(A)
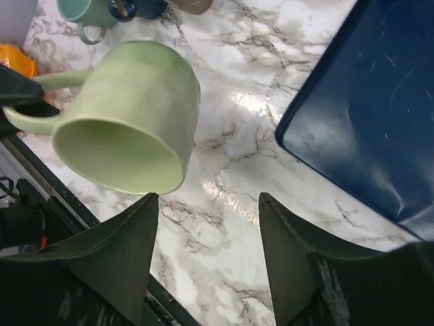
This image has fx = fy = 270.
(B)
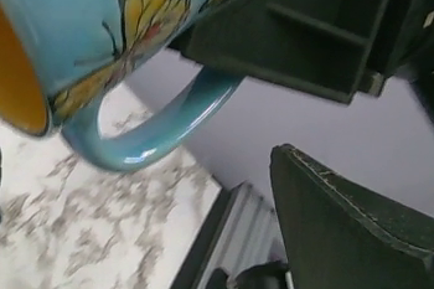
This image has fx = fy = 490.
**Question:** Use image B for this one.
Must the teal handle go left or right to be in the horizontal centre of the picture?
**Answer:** right

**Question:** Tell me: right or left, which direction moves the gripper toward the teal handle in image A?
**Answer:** left

